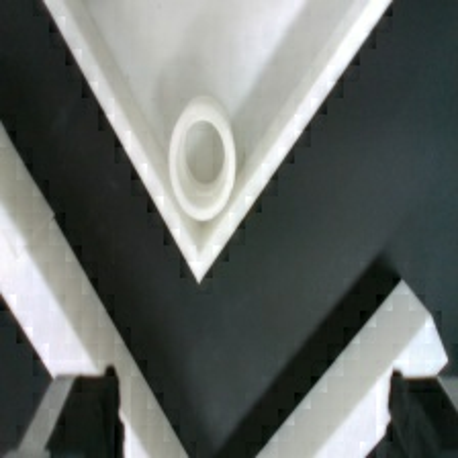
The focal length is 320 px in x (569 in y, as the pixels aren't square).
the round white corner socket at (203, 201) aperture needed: 3 cm
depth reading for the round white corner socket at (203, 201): 16 cm
